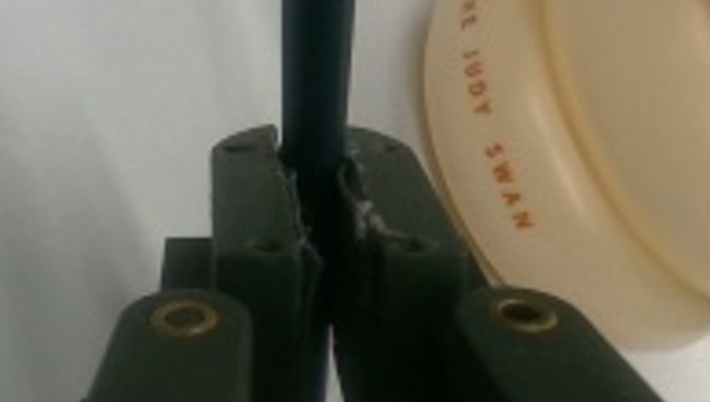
Depth to point <583, 290>, please. Round it.

roughly 16 cm

Guess how far point <488, 312> is from the lens. Round it.

roughly 7 cm

I want to know how far point <96, 232> is from point <613, 308>. Round it.

roughly 10 cm

Would you say point <96, 232> or point <613, 308> is farther from the camera?

point <613, 308>

What's the distance between point <473, 169> and point <689, 385>? Round it.

roughly 11 cm

I'm trying to figure out if point <473, 169> or point <689, 385> is closer to the camera. Which?

point <473, 169>

Compute the depth of point <155, 151> in camera coordinates. Round it.

roughly 13 cm

